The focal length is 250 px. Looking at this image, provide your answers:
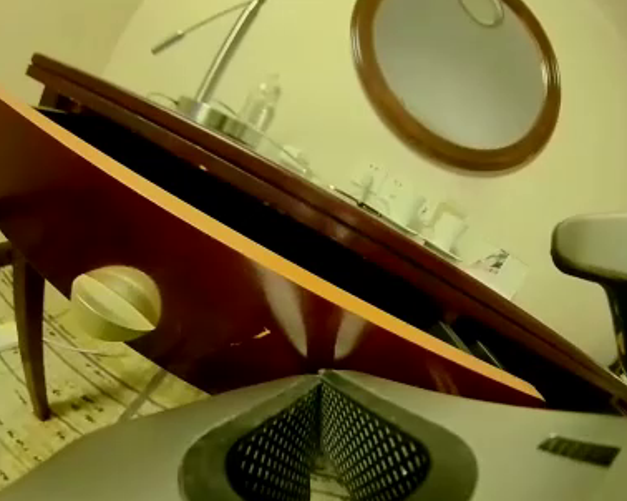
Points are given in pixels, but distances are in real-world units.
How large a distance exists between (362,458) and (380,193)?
0.718 metres

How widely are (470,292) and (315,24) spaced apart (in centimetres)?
86.6

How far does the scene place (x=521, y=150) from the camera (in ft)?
2.139

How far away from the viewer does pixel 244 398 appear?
0.084 metres

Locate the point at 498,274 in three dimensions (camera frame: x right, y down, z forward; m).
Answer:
(0.569, 0.076, 0.664)

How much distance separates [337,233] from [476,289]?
0.414ft

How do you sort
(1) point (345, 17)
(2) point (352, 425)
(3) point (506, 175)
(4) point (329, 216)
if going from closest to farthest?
(2) point (352, 425), (4) point (329, 216), (1) point (345, 17), (3) point (506, 175)

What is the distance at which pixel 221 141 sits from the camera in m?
0.166

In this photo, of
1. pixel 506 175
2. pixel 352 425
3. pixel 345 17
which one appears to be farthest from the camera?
pixel 506 175

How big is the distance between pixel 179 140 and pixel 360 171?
2.028 ft

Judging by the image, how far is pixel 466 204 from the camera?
71.8 cm

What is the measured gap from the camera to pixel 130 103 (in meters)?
0.160

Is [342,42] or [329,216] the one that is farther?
[342,42]

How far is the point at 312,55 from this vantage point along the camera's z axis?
0.642 m

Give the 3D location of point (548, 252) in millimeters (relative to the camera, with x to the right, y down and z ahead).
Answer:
(880, 13, 729)

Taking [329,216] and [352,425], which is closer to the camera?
[352,425]

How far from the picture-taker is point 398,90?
25.53 inches

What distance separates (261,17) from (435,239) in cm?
87.7

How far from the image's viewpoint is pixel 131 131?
6.54 inches

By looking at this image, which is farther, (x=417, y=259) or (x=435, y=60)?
(x=435, y=60)

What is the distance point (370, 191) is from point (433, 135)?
0.263 m

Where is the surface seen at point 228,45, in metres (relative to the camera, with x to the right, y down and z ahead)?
(-0.161, -0.381, 0.375)

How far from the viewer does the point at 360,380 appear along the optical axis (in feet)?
0.318
